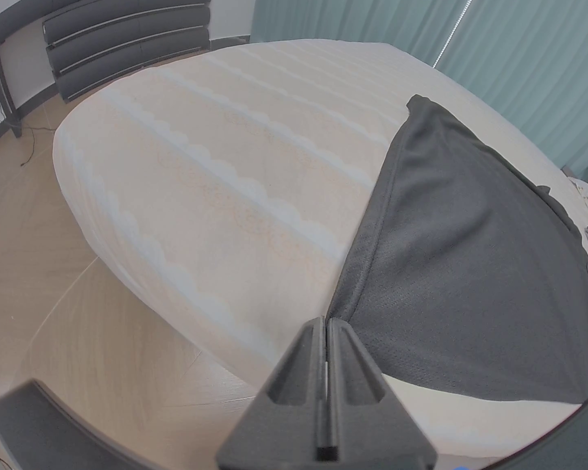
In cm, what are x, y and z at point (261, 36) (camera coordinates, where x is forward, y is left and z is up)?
(155.1, 39.3, 192.2)

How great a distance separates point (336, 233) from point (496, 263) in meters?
0.155

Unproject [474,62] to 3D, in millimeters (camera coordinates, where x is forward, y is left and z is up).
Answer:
(765, -1122, 1094)

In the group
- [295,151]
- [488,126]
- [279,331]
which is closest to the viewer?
[279,331]

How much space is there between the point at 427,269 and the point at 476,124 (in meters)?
0.570

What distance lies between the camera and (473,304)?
0.392 ft

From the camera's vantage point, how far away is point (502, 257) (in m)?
0.142

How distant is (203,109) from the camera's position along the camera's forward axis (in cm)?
19.1

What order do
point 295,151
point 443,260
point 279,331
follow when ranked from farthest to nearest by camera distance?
point 295,151 > point 443,260 > point 279,331

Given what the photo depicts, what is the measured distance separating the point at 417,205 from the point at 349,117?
151 mm

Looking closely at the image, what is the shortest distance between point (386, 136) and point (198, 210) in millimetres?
226

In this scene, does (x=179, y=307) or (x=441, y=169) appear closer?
(x=179, y=307)

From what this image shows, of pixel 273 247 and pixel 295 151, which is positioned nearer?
pixel 273 247

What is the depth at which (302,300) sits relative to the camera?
0.122 metres

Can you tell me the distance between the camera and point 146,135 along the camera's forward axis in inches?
6.40

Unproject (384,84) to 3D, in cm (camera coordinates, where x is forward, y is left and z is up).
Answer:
(35.2, -18.3, 31.8)

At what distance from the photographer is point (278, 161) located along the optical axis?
17.0 centimetres

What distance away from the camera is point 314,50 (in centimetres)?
38.7

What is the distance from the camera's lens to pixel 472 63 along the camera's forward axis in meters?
0.780

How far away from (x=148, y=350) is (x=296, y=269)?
556 millimetres

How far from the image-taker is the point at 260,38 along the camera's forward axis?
1.576 metres

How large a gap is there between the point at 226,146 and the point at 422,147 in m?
0.212

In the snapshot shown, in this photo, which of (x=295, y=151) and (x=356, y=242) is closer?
(x=356, y=242)
